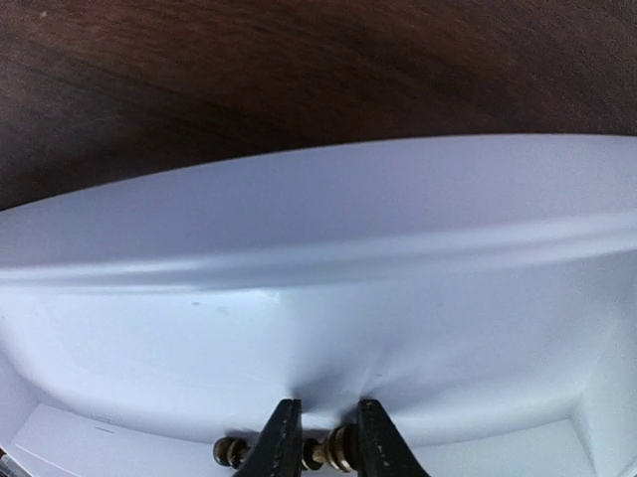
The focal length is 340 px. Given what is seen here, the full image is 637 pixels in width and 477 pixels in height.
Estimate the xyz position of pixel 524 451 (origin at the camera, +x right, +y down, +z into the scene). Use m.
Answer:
(0.072, 0.078, 0.089)

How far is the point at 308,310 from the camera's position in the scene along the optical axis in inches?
3.03

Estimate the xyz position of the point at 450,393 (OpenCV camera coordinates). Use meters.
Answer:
(0.038, 0.047, 0.088)

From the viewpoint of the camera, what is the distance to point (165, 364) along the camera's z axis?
0.299 feet

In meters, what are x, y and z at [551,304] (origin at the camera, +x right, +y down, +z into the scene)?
(0.059, 0.018, 0.072)

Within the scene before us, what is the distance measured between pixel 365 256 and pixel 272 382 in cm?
4.9

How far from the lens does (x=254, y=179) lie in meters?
0.066

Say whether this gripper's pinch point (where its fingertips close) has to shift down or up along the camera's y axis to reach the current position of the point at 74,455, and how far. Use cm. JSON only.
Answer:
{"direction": "down", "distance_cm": 4.4}

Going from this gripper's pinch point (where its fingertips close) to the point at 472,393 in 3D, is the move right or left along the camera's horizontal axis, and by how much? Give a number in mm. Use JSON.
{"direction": "right", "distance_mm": 43}

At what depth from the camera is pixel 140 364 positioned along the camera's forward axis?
9.3cm

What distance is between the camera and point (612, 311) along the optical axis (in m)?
0.071

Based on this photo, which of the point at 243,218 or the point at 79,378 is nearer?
the point at 243,218

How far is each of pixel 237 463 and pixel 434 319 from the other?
0.085 metres

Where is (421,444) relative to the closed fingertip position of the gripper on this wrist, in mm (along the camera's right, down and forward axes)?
(33, 20, 9)

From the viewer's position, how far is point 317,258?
0.226 feet

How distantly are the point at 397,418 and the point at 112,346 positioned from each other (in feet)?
0.310

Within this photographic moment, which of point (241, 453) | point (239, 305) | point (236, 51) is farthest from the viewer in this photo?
point (241, 453)

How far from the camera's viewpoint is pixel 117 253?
71 millimetres

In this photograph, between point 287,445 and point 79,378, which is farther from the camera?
point 79,378

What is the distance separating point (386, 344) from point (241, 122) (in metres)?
0.061

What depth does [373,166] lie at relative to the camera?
6.3 centimetres

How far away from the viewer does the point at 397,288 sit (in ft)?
0.238

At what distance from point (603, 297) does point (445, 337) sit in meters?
0.049

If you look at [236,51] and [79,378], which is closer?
[236,51]

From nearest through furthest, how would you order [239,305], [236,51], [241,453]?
[236,51] → [239,305] → [241,453]

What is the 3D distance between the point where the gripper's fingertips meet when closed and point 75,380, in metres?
0.106

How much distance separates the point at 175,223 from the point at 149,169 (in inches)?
0.56
